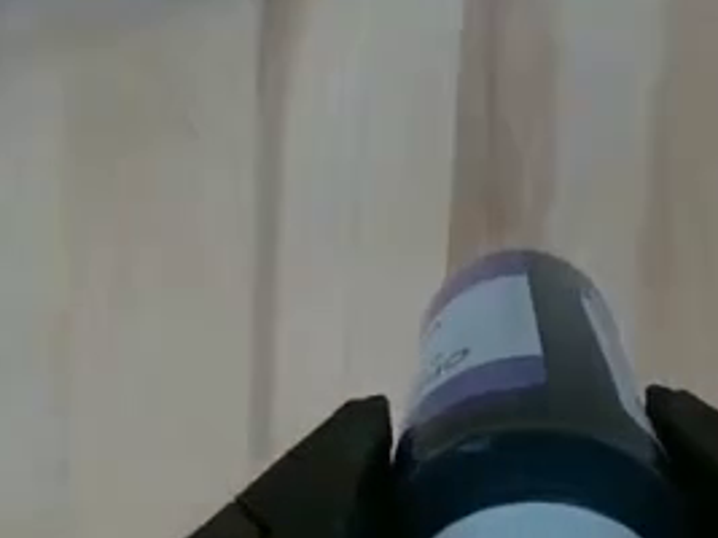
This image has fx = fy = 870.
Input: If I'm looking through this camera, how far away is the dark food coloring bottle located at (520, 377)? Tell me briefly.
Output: Depth: 9.2cm.
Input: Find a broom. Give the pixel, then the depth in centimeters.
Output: This photo doesn't show any broom.
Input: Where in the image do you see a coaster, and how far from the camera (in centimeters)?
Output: I don't see a coaster.
